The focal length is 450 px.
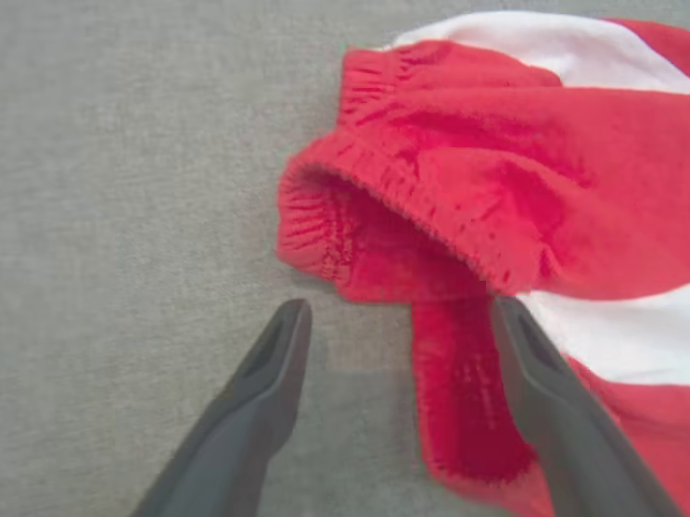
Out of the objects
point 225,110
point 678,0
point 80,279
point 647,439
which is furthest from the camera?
point 678,0

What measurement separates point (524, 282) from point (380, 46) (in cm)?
11.9

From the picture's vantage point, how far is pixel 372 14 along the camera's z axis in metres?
0.193

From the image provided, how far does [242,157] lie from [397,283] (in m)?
0.073

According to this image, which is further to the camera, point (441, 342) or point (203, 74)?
point (203, 74)

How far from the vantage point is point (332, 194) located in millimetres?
133

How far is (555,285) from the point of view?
0.126m

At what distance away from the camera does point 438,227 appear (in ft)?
0.377

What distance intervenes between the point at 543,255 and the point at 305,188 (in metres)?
0.071

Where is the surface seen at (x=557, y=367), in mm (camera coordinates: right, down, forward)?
(39, 20, 77)

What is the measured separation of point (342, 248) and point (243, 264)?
37mm

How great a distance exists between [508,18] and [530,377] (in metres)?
0.142

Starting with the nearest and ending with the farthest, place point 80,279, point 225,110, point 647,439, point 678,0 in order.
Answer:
1. point 647,439
2. point 80,279
3. point 225,110
4. point 678,0

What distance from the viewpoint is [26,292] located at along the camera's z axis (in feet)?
0.501

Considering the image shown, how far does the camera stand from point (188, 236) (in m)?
0.159

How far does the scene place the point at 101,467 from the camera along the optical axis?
13.9cm

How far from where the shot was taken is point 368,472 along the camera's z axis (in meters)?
0.141

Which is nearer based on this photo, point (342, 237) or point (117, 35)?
point (342, 237)

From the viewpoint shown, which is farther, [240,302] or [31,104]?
[31,104]

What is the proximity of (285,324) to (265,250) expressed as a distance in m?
0.066

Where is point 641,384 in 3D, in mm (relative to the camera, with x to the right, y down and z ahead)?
(89, 38, 124)

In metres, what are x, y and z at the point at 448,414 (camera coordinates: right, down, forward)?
(0.031, 0.047, 0.133)

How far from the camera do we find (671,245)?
0.139m
